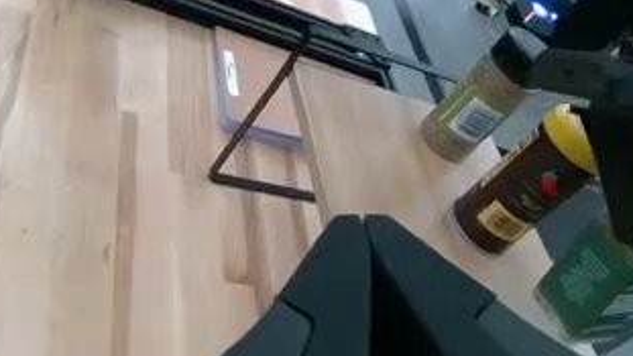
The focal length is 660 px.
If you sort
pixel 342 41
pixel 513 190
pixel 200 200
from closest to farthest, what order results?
pixel 513 190
pixel 200 200
pixel 342 41

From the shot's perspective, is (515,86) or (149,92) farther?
(149,92)

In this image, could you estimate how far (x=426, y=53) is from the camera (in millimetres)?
2850

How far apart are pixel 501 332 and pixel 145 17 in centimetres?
67.6

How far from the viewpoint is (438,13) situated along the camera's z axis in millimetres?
3201

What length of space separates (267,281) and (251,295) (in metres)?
0.023

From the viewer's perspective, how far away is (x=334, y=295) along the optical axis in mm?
75

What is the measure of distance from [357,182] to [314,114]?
6.0 cm

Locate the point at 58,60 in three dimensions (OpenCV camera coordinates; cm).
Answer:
(-23.3, -10.7, 58.2)

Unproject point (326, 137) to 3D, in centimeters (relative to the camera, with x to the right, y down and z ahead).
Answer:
(0.7, -2.9, 45.8)

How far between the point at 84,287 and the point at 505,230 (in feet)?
0.963

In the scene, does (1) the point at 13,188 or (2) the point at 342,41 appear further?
(2) the point at 342,41

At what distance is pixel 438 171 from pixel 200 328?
21.2 cm

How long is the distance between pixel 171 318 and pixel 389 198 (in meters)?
0.181

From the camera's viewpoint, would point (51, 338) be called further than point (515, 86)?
No

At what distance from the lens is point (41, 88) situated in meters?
0.552

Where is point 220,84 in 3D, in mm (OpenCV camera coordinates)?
(-99, -98, 677)

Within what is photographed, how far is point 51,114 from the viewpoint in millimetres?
538

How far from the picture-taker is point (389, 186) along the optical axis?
0.460m

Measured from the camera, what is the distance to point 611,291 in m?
0.387

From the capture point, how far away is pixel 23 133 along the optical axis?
1.685ft

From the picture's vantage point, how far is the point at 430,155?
51.3 cm

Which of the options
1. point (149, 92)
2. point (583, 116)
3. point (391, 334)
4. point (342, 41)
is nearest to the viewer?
point (391, 334)
